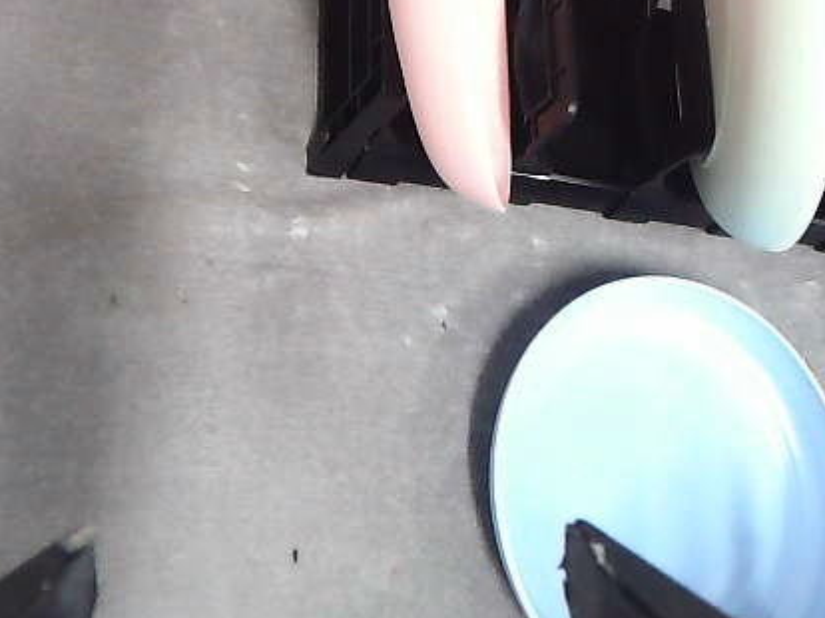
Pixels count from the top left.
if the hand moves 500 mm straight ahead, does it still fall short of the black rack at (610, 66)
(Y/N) N
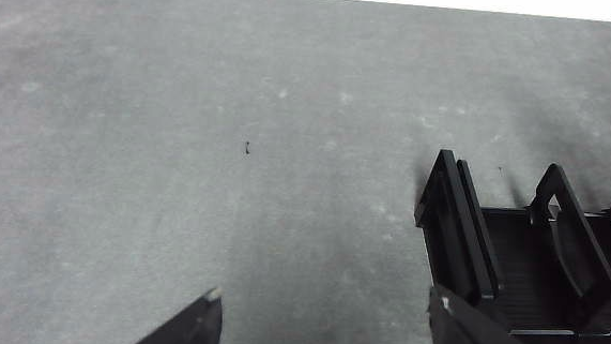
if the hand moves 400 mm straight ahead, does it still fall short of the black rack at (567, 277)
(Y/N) N
